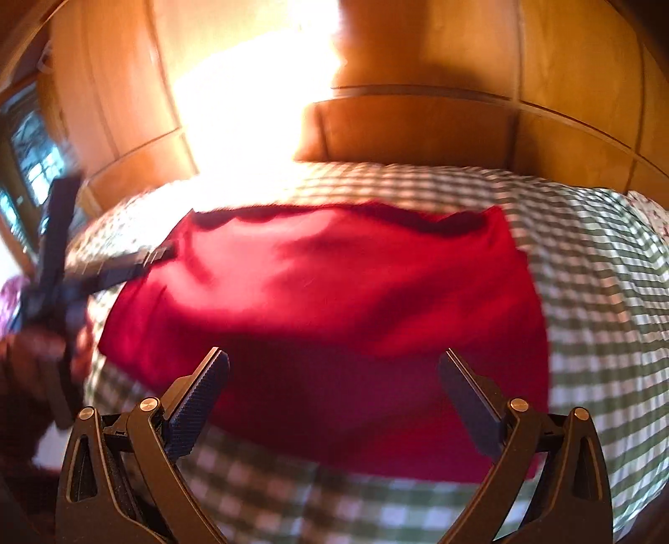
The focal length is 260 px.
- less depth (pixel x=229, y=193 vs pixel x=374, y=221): pixel x=374, y=221
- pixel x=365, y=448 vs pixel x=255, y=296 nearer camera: pixel x=365, y=448
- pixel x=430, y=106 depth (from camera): 39.1 cm
